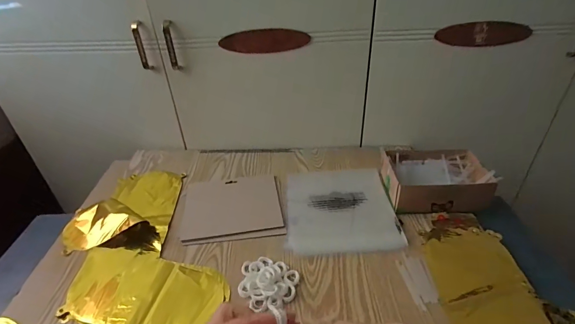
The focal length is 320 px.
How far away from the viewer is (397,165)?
27.12 inches

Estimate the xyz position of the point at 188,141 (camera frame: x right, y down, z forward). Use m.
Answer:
(-0.263, -0.054, 0.854)

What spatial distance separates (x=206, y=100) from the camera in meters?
0.803

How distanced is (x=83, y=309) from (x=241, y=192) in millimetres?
341

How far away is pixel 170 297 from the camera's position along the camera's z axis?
0.504 m

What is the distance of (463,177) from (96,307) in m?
0.690

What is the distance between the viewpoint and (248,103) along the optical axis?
818 millimetres

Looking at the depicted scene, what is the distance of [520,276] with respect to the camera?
1.668ft

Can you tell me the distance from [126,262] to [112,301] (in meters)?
0.074

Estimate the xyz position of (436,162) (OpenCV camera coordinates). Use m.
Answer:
(0.320, 0.001, 0.692)

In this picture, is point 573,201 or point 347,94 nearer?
point 347,94

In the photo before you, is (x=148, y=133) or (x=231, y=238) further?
(x=148, y=133)

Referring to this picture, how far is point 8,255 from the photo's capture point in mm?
603

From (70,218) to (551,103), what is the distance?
1.163 m

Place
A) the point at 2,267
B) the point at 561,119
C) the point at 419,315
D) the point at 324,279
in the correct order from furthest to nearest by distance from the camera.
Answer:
the point at 561,119
the point at 2,267
the point at 324,279
the point at 419,315

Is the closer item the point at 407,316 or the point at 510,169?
the point at 407,316

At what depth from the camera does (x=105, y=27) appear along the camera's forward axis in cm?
191.4

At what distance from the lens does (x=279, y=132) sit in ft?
2.774

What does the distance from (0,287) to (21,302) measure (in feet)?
0.270

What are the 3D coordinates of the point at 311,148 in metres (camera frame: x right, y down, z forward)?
(0.063, -0.036, 0.853)

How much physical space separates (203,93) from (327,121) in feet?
1.039

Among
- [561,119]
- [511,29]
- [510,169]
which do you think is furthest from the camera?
[510,169]

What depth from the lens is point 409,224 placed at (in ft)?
2.034
